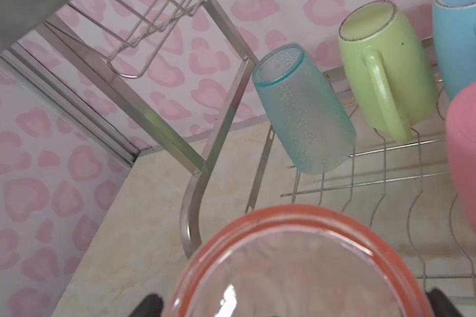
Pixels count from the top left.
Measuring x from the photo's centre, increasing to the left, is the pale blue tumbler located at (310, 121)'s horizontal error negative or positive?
negative
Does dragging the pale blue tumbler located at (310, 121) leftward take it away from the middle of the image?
no
